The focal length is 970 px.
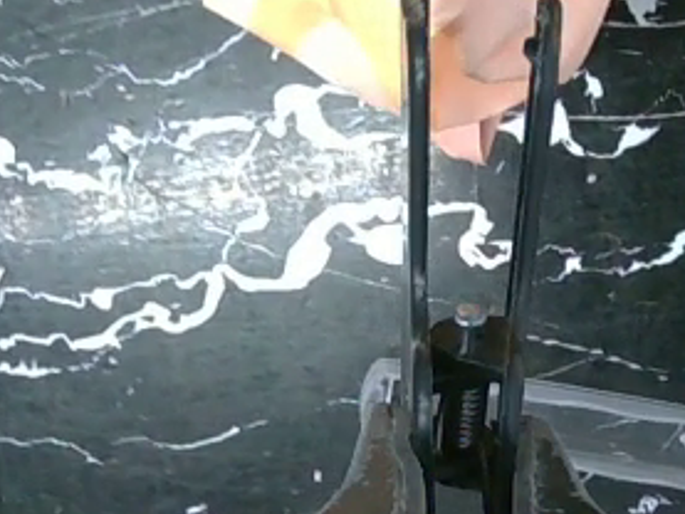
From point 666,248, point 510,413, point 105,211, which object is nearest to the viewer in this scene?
point 510,413

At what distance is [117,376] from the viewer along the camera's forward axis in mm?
342

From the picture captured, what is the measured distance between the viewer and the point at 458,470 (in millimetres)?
127

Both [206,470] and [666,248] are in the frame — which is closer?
[666,248]

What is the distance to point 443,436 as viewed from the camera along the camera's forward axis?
0.126m

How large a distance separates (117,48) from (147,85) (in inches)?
0.57

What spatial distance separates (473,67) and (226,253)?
168mm

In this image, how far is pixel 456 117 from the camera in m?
0.185

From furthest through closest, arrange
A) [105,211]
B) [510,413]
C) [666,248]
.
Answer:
[105,211] → [666,248] → [510,413]

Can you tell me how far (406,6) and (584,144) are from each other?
199 mm

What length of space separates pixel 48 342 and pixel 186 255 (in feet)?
0.190

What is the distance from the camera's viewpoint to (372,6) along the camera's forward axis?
177 millimetres

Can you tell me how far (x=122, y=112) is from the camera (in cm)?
32.6

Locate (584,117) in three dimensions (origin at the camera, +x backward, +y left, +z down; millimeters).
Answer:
(-302, -77, -44)

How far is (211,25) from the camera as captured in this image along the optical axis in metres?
0.317

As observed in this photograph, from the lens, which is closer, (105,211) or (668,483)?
(668,483)

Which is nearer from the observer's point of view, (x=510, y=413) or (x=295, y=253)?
(x=510, y=413)

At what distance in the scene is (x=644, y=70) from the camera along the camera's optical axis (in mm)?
296

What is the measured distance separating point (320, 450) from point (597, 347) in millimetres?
101

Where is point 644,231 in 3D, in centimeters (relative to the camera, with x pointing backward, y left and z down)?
(-30.4, -9.7, -0.9)

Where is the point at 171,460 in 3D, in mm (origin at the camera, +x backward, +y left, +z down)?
(-344, 58, 71)

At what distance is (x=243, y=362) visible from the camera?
33.4cm

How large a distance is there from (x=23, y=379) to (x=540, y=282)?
179mm
